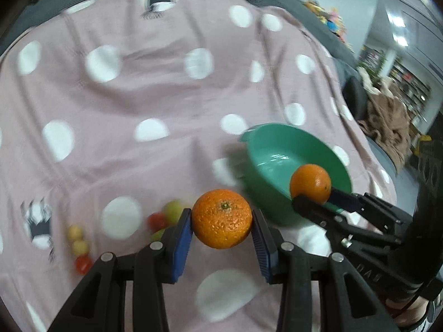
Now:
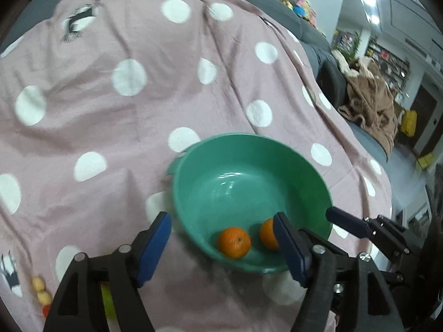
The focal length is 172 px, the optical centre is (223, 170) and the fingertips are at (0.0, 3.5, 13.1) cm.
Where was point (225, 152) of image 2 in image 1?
[276, 137]
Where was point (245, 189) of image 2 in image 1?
[290, 169]
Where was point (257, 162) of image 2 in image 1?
[298, 151]
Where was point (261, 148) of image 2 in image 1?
[302, 140]
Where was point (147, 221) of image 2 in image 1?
[213, 179]
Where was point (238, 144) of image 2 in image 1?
[286, 133]
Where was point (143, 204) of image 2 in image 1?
[209, 165]
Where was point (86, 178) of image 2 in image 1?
[148, 140]
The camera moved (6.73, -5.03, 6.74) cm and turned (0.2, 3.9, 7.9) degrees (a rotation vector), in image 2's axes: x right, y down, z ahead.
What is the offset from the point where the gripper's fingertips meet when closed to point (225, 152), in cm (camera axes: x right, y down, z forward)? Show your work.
Same point in image 1: (276, 137)
Lens distortion: small
Without the rotation = (276, 137) rotated by (-0.2, -3.9, -7.9) degrees = (259, 132)
Parallax in x = 259 - 225 = 34 px
Pixels from centre = 259 - 223 = 36 px
Depth = (focal length * move right - pixels from centre * move ahead) / parallax = (172 * 6.73 - 36 * 6.74) / 34 = (1157.56 - 242.64) / 34 = 914.92 / 34 = 26.9 cm
Right of the camera = (x - centre x) * depth / focal length = (225 - 223) * 26.9 / 172 = 0.3 cm
Down from the camera = (y - centre y) * depth / focal length = (152 - 170) * 26.9 / 172 = -2.8 cm
From the fingertips = (right, down, depth) - fingertips = (0.3, -2.8, 26.9) - (0.0, 3.5, 13.1) = (0.3, -6.3, 13.8) cm
Between the fingers? no
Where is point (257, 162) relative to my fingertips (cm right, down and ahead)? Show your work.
Same point in image 1: (298, 151)
Lens distortion: too large to triangulate
Depth ~ 29.4 cm
Right of the camera = (x - centre x) * depth / focal length = (257 - 223) * 29.4 / 172 = 5.8 cm
Down from the camera = (y - centre y) * depth / focal length = (162 - 170) * 29.4 / 172 = -1.4 cm
From the fingertips = (right, down, depth) - fingertips = (5.8, -1.4, 29.4) - (0.0, 3.5, 13.1) = (5.8, -4.9, 16.3) cm
Between the fingers? no
